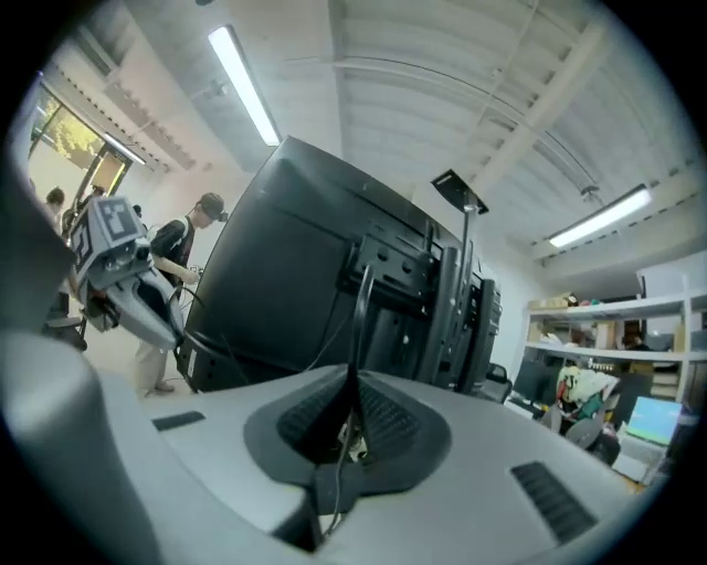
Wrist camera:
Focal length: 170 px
For this image, determine the depth of the surface at (x=373, y=152). Reply in plain English.
Answer:
I'd estimate 1.570 m.
Is it the surface at (x=249, y=226) or the surface at (x=484, y=252) that's closer to the camera? Reply in plain English.
Answer:
The surface at (x=249, y=226) is closer to the camera.
Report the depth value at the surface at (x=213, y=280). Reply in plain English.
Answer:
Roughly 0.297 m from the viewpoint.
I'd like the distance from the camera to the surface at (x=275, y=317). Reply in plain English.
Answer:
0.331 m.
Distance of the surface at (x=213, y=280) relative to the surface at (x=249, y=226)? Reply in plain English.
Answer:
Looks like 0.142 m.
Looking at this photo, what's the depth of the surface at (x=233, y=327)? Reply in plain English.
Answer:
About 0.296 m from the camera.
How far from the camera would you say the surface at (x=307, y=347) is? Reply in plain English.
Answer:
The surface at (x=307, y=347) sits about 0.347 m away.
